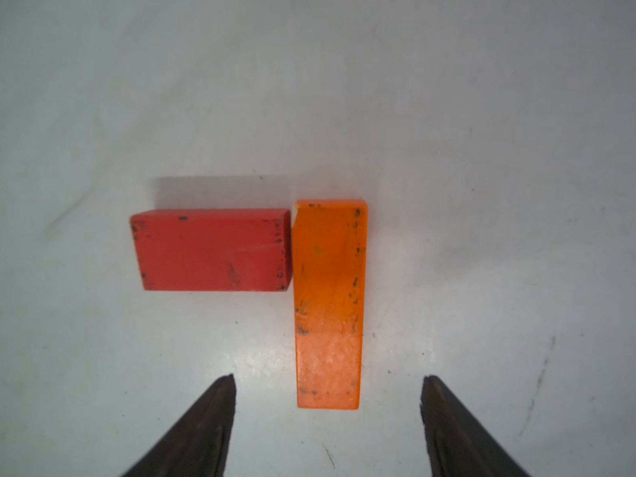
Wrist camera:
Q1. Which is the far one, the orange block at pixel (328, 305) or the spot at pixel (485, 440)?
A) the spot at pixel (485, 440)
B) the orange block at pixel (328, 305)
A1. B)

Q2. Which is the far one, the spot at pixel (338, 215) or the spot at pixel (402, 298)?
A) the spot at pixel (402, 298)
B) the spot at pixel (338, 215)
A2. A)

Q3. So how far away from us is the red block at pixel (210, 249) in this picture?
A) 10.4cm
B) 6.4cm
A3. A)

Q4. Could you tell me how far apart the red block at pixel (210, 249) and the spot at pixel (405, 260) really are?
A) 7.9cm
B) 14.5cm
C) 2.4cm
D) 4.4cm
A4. A)

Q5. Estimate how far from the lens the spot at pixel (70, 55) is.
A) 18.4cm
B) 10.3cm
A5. B)

